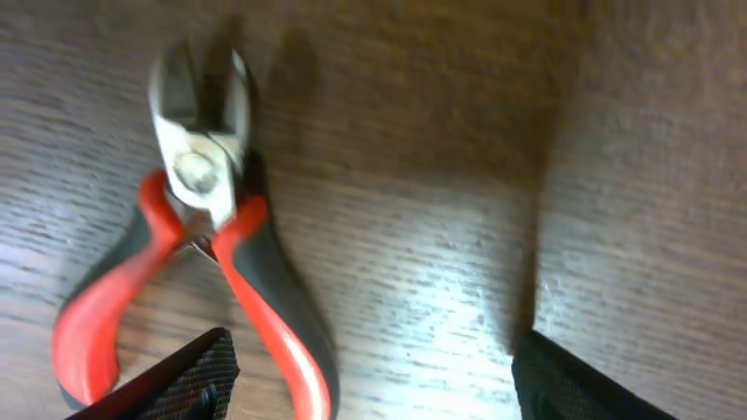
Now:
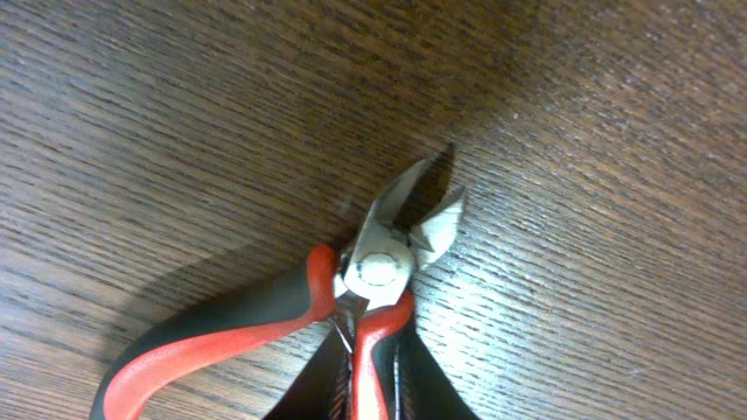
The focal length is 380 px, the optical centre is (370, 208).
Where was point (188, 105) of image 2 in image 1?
out of view
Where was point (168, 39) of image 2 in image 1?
out of view
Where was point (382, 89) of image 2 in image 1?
out of view
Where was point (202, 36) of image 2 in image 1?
out of view
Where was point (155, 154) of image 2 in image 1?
out of view
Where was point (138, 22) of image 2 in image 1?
out of view
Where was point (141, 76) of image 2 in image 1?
out of view
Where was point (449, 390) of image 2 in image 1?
on the gripper
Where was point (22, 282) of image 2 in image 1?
out of view
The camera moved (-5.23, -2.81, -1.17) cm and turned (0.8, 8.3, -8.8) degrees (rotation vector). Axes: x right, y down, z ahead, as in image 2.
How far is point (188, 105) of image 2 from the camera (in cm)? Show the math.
Same point in image 1: out of view, so can't triangulate
Depth by eye ~ 7.0 cm
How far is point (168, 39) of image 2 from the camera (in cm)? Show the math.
Same point in image 1: out of view, so can't triangulate
Depth by eye ~ 6.5 cm
